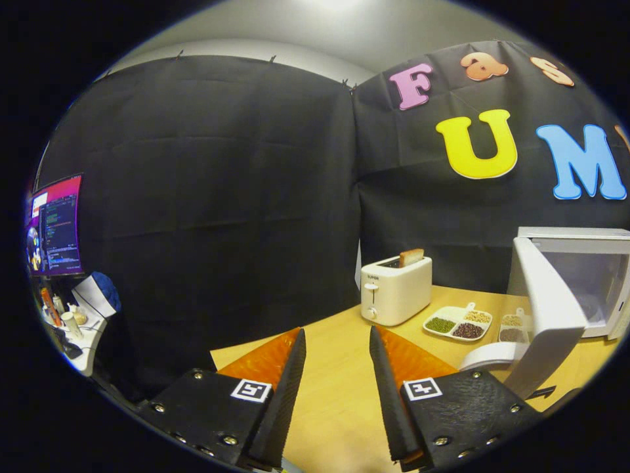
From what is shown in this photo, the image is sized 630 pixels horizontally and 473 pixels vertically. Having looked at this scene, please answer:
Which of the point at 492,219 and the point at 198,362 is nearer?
the point at 492,219

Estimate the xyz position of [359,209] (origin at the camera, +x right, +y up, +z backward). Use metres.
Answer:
(0.212, 0.149, -1.016)

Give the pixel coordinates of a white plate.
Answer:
(491, 357)

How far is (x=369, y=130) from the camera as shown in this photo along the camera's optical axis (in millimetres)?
956

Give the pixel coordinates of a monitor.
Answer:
(57, 226)

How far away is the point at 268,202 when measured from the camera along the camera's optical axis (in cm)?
78.3

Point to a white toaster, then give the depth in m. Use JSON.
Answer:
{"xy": [396, 288], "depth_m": 0.451}

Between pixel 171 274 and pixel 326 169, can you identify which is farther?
pixel 326 169

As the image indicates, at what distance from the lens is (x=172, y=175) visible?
0.595 metres

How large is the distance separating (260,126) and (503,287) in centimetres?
113.7

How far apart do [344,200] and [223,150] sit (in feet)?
1.900

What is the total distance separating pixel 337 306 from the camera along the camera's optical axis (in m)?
0.935

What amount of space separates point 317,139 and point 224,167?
1.477 ft

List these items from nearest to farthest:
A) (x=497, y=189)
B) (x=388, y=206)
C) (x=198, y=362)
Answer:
(x=497, y=189), (x=198, y=362), (x=388, y=206)

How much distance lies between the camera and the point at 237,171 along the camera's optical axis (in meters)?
0.721

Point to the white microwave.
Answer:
(595, 279)

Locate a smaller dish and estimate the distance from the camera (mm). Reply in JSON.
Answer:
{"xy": [468, 322], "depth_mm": 380}

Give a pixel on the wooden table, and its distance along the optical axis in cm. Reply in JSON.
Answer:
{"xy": [334, 394], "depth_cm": 25.5}

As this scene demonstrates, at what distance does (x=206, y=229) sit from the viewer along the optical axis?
2.188 ft

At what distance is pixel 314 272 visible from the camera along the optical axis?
88.0cm

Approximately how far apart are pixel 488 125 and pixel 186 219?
1.107 metres

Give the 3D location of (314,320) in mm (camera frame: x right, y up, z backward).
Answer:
(-12, -419, -869)

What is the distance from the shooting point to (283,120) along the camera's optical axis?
2.636 feet
